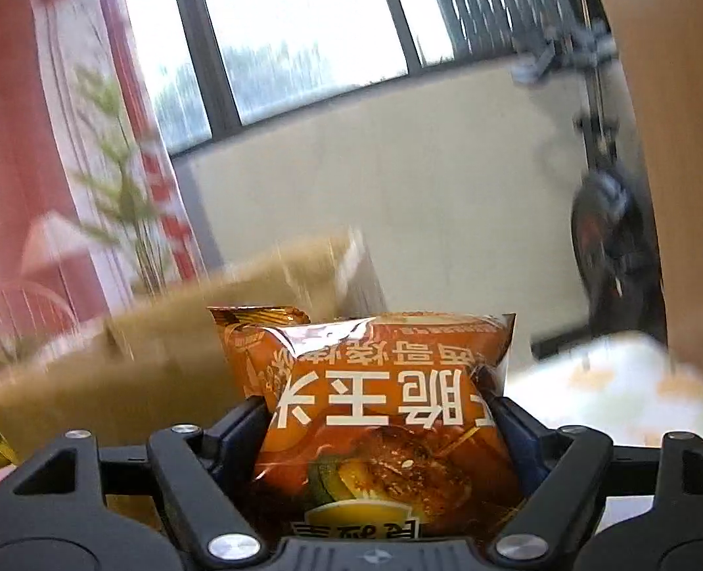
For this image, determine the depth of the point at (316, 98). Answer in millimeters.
1620 millimeters.
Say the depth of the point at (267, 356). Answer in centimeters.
It's about 13.1 centimeters away.
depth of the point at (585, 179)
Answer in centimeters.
126.6 centimeters.
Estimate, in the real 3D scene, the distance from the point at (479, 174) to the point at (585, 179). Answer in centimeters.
It comes to 39.4 centimeters.
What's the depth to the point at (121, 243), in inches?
Roughly 49.7 inches from the viewpoint.
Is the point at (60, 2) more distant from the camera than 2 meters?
no
